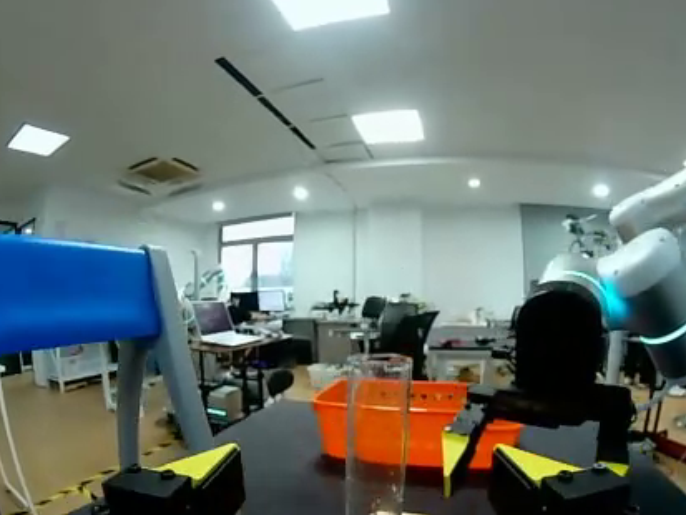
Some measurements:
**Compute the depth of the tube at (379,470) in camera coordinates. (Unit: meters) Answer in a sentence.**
Its depth is about 0.09 metres.

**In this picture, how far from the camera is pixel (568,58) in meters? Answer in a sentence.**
Pixel (568,58) sits about 1.81 metres away.

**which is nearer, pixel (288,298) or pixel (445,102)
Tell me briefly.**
Pixel (445,102), it seems.

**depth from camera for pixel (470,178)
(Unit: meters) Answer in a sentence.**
It's about 4.19 metres away.

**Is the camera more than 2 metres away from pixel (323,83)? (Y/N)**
Y

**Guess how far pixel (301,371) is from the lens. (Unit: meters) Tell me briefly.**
About 4.62 metres from the camera.

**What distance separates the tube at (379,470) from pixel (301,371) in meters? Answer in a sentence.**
It comes to 4.80 metres.

